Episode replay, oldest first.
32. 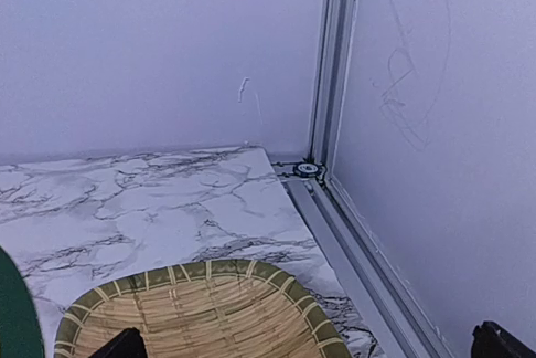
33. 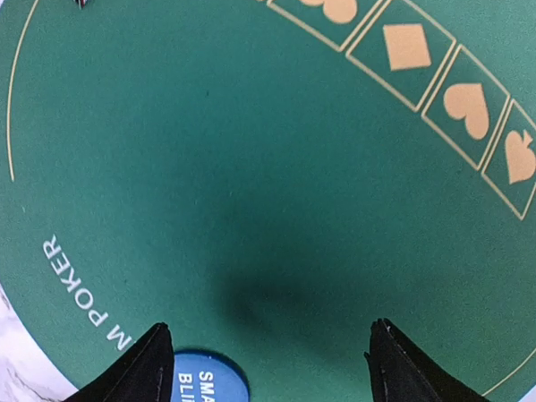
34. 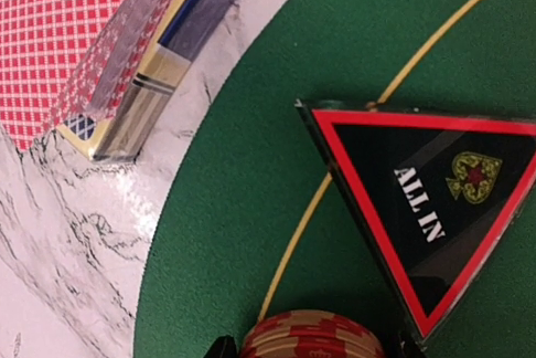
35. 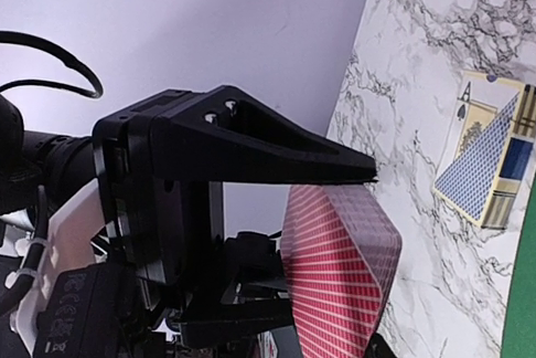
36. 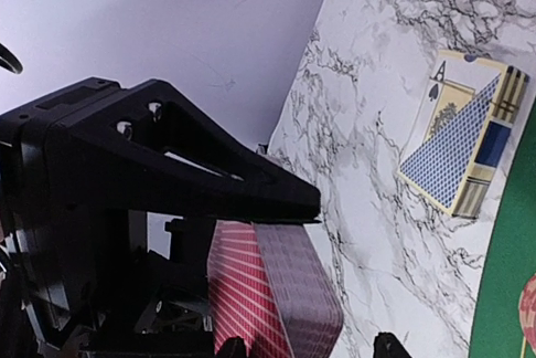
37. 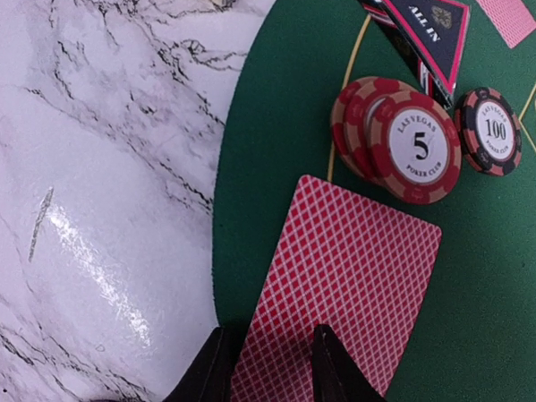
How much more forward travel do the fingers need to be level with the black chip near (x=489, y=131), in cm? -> 4.4
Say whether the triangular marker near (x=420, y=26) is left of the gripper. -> no
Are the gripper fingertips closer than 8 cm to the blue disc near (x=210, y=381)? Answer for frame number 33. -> yes
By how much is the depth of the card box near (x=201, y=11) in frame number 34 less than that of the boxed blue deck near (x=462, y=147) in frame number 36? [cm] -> 11.3
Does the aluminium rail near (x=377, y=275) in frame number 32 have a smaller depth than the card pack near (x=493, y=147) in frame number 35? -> no
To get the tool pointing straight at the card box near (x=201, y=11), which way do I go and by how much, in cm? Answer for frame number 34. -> left by 2.8, then up by 8.3
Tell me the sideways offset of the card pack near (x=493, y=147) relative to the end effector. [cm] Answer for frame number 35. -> right by 11.1
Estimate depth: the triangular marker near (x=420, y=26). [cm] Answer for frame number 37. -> 10.6
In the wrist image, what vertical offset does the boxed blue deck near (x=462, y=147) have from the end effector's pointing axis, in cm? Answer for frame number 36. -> up by 0.6
